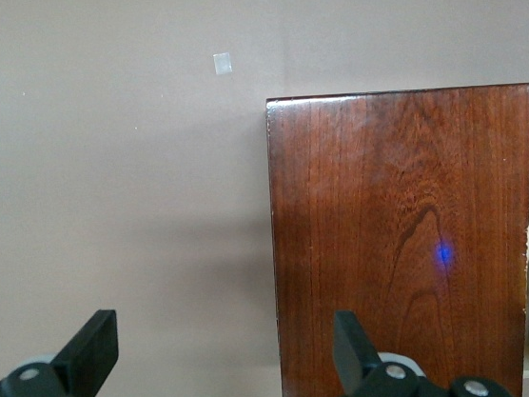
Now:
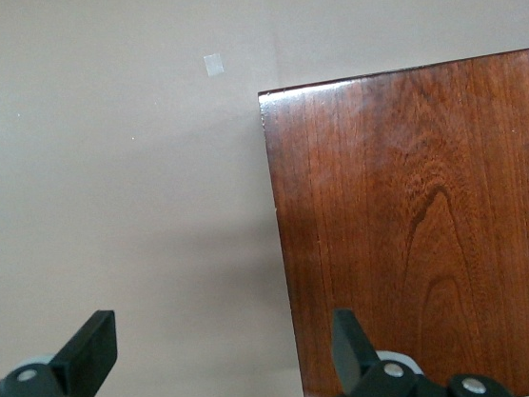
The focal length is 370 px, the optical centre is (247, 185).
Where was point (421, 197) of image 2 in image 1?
[411, 214]
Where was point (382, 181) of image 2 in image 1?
[376, 195]
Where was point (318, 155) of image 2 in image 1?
[318, 165]
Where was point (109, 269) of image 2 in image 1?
[101, 254]
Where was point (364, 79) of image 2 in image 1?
[370, 96]
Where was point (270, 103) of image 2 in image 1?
[277, 110]
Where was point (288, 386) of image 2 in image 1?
[265, 382]
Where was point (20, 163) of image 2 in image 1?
[21, 141]
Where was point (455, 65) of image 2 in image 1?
[456, 91]
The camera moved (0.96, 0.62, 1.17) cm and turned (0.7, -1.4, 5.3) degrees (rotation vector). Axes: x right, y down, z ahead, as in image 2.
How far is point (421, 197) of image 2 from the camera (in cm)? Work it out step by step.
Same point in image 1: (411, 214)
Lens distortion: small
Without the rotation = (411, 214) rotated by (-0.7, 1.4, -5.3) degrees = (424, 203)
Disparity in y = 203 - 197 = 6 px, too small to triangulate
Depth by eye: about 34.9 cm
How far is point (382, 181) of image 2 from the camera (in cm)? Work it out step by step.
Same point in image 1: (376, 195)
Lens distortion: small
Without the rotation = (376, 195) rotated by (-0.7, 1.4, -5.3) degrees = (387, 187)
Disparity in y = 187 - 181 = 6 px, too small to triangulate
Depth by eye: about 34.8 cm
